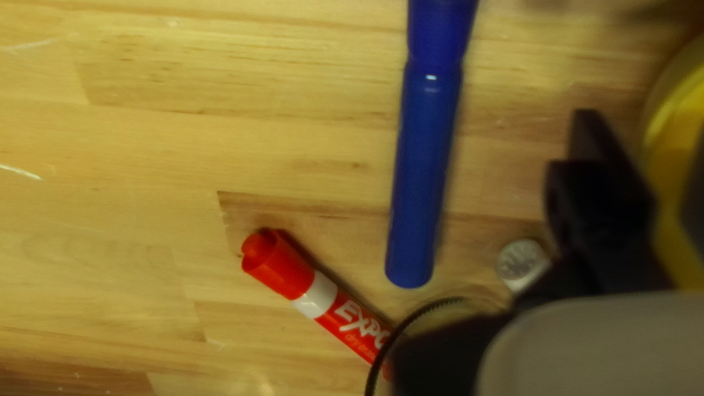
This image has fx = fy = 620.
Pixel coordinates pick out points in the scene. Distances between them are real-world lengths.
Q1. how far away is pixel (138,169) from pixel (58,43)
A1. 5.2cm

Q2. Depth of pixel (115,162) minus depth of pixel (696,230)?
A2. 9.3cm

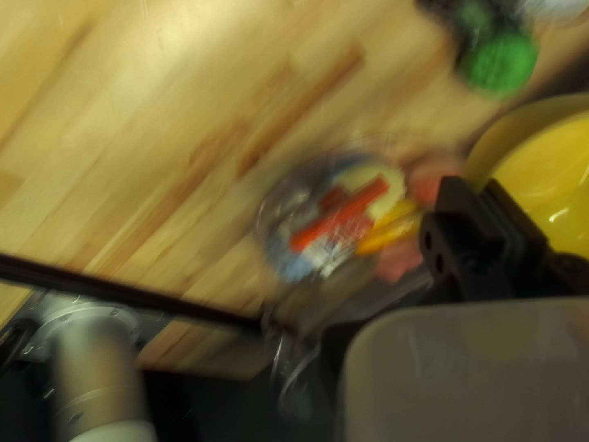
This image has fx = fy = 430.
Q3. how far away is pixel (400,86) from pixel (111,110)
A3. 30.1cm

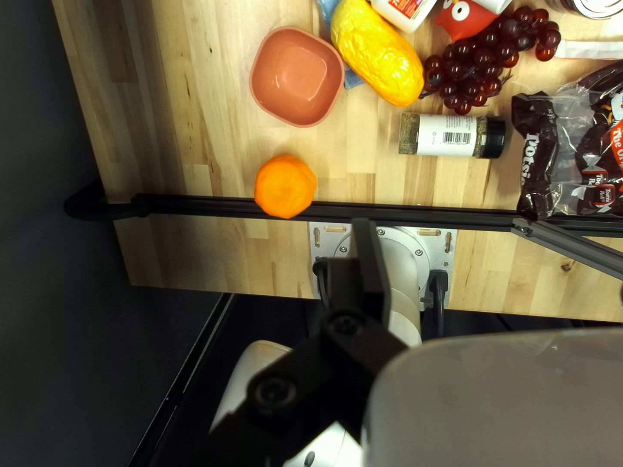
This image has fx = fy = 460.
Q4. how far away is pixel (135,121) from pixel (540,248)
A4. 52.6cm

